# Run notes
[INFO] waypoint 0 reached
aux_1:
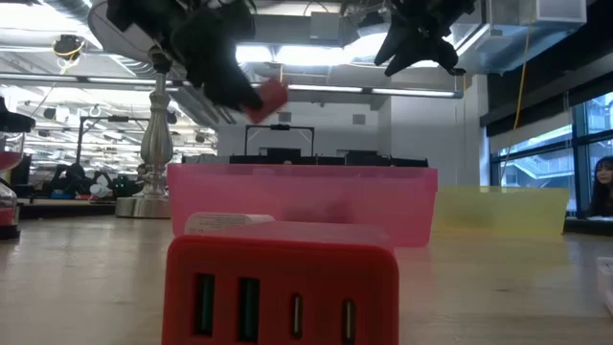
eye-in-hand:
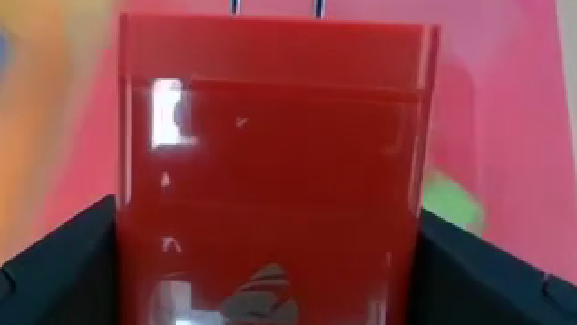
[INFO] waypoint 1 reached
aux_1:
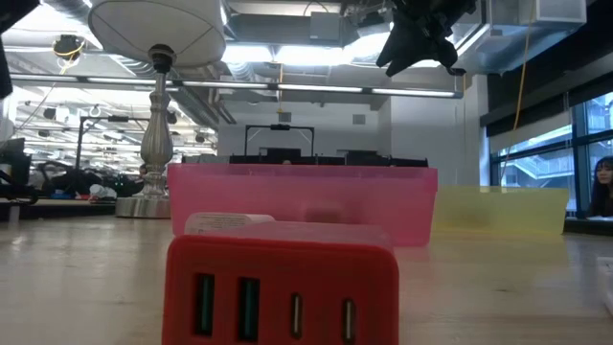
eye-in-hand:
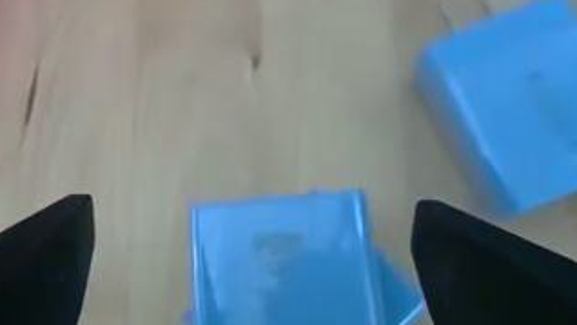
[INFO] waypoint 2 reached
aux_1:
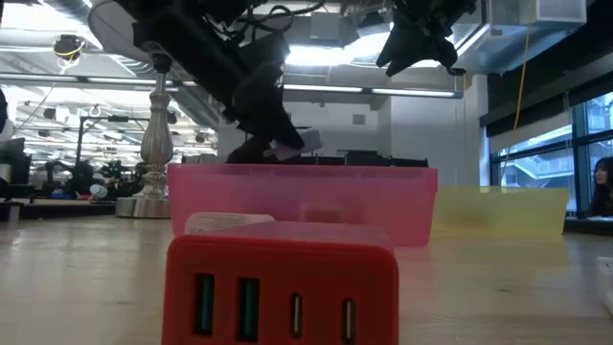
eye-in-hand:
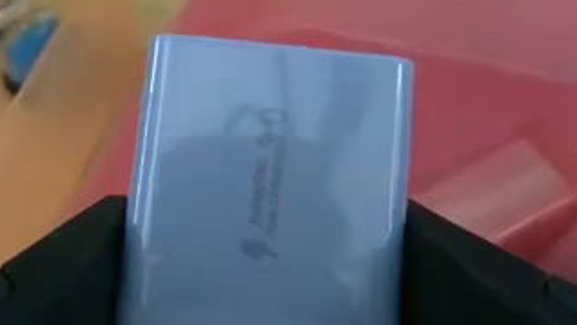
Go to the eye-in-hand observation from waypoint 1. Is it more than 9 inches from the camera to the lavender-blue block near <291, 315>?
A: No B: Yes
A

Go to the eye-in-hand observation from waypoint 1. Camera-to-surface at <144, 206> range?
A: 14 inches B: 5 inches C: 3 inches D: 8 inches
D

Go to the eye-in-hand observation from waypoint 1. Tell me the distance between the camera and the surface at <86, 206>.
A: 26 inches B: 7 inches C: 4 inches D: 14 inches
C

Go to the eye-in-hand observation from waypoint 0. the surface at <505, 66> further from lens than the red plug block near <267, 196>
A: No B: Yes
B

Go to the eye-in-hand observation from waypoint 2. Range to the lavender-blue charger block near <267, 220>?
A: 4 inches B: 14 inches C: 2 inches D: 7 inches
A

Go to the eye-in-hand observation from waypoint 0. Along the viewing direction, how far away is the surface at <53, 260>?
3 inches.

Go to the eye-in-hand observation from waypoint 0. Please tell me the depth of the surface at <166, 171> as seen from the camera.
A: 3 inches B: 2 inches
A

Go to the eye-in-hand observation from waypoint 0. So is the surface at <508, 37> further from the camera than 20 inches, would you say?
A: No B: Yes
A

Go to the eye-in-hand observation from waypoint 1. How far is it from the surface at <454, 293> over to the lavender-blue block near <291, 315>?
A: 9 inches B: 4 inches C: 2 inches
C

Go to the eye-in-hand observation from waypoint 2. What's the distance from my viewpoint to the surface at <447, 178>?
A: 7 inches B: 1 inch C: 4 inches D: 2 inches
A

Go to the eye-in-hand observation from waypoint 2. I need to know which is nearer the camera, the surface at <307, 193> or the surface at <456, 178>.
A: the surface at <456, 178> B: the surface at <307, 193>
B

